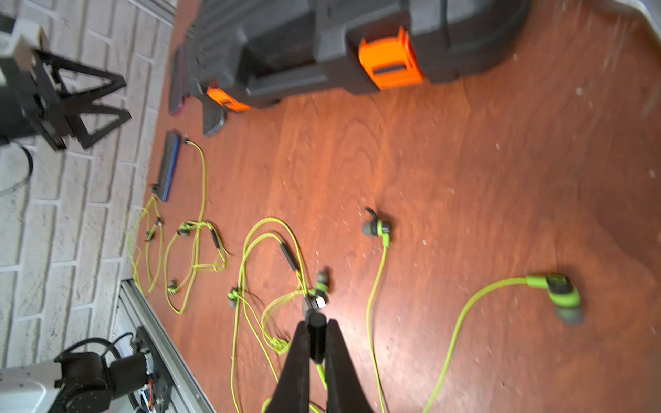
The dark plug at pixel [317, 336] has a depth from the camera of 8.3 cm.
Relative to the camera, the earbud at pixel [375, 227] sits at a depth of 19.8 cm.
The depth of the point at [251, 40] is 24.0 cm.
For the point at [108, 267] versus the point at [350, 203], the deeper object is the point at [108, 267].
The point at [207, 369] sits 36.5 cm from the camera.
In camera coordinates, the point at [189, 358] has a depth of 40.4 cm.
